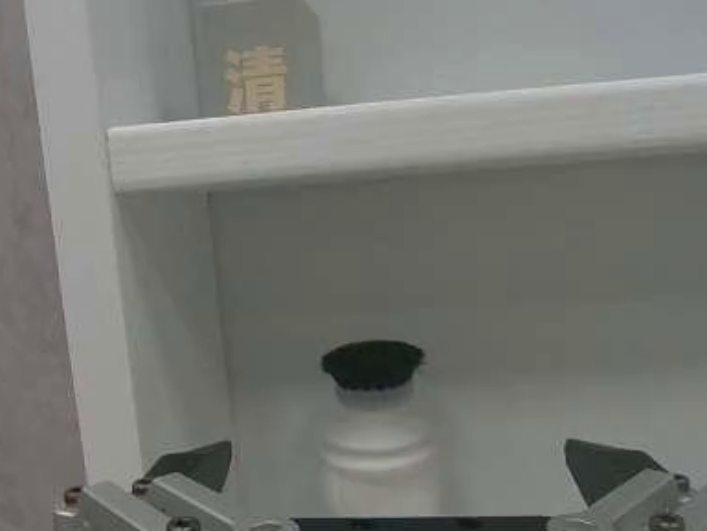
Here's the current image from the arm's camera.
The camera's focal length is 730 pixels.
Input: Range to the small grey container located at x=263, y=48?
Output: Looks like 9.0 in.
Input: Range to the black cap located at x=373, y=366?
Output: Looks like 9.8 in.
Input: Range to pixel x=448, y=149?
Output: Looks like 7.6 in.
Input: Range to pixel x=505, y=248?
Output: Looks like 11.4 in.
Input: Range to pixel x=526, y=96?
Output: Looks like 7.4 in.
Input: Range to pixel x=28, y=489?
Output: Looks like 12.3 in.
